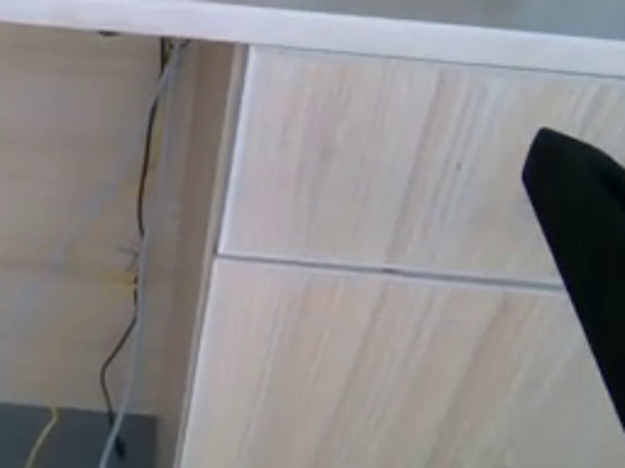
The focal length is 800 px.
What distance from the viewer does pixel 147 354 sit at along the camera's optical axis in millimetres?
1128

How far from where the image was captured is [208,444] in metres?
0.54

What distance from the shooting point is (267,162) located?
400 mm

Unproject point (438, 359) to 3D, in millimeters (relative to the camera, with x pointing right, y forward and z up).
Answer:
(72, 507, -76)

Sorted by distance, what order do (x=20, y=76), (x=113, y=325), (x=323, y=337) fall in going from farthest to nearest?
(x=113, y=325), (x=20, y=76), (x=323, y=337)

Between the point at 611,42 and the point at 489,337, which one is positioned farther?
the point at 489,337

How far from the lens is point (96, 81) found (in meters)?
0.85

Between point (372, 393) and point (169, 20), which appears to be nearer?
point (169, 20)

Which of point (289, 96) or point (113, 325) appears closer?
point (289, 96)

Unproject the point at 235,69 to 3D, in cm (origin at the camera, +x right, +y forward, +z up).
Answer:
(-3.7, 36.8, 7.6)

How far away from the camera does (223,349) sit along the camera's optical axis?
0.49 m

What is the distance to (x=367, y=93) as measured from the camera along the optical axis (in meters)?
0.38

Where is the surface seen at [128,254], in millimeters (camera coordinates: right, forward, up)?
(-240, 1009, -29)

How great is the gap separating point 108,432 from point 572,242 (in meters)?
1.15

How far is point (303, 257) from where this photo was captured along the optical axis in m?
0.45

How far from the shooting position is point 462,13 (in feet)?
1.21

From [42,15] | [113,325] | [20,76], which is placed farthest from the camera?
[113,325]

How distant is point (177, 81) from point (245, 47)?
512mm

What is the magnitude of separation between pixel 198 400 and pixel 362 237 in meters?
0.16

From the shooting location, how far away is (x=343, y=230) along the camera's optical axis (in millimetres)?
435

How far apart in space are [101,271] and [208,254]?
0.62 m

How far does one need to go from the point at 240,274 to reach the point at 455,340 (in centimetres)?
13.7

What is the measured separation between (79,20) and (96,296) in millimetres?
775
